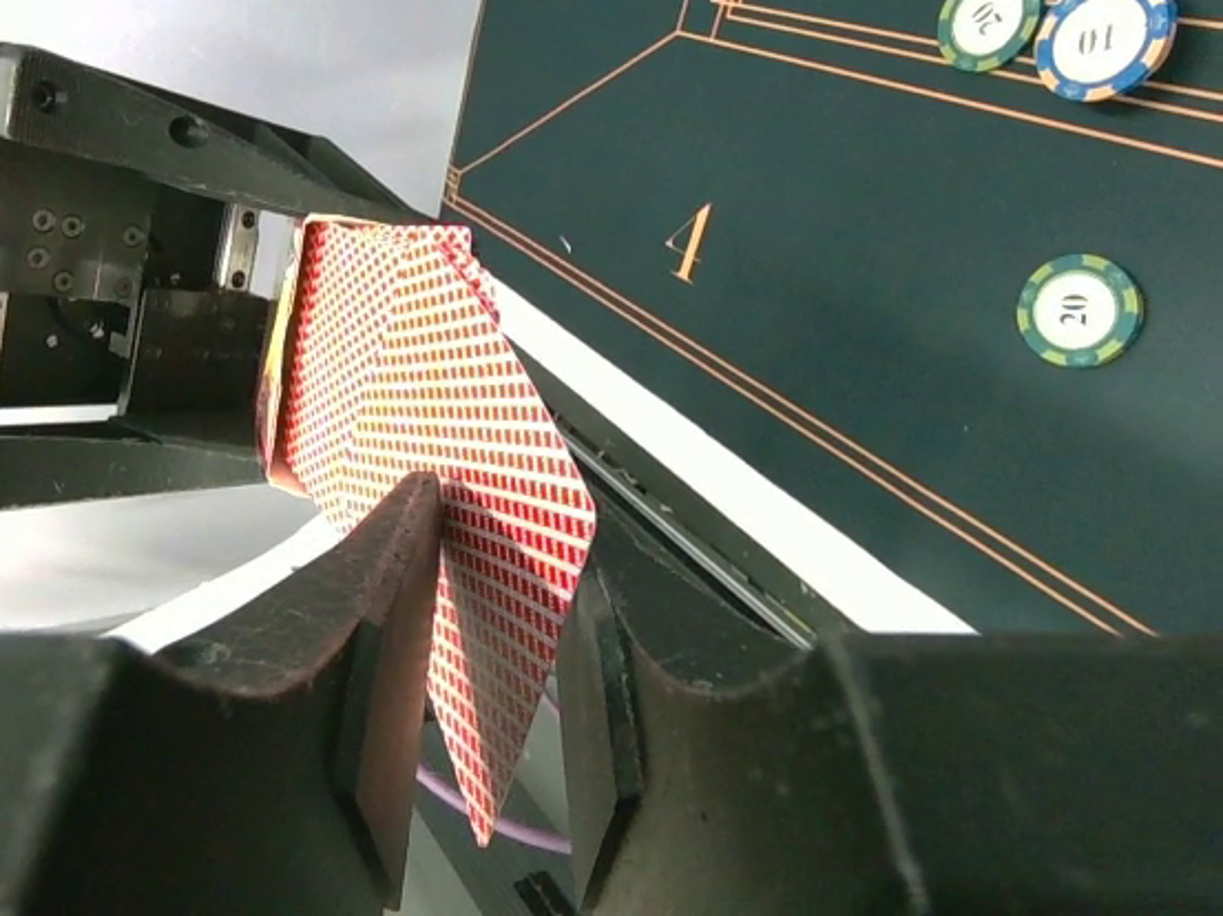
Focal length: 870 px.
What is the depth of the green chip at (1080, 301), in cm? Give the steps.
Physical size ~ 4.0 cm
Endpoints: (1080, 255), (1080, 368)
Size in pixels = 368 - 255 = 113 px
Depth = focal length * physical size / size in pixels = 870 * 4.0 / 113 = 30.8 cm
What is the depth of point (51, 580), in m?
0.722
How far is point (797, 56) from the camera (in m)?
0.411
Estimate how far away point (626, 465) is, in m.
0.529
